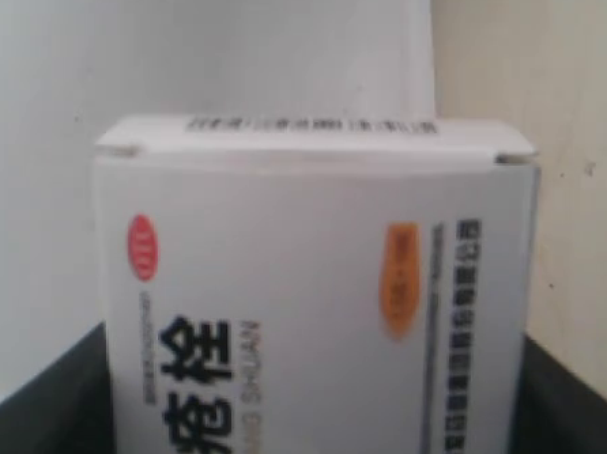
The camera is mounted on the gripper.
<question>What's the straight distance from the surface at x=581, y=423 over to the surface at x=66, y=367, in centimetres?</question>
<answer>6.7 centimetres</answer>
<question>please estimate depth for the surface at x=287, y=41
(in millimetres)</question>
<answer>216 millimetres</answer>
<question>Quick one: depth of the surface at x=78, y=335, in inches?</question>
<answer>9.1 inches</answer>
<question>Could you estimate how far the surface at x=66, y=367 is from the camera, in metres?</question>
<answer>0.093 metres</answer>
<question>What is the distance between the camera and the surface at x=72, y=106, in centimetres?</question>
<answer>22.2 centimetres</answer>
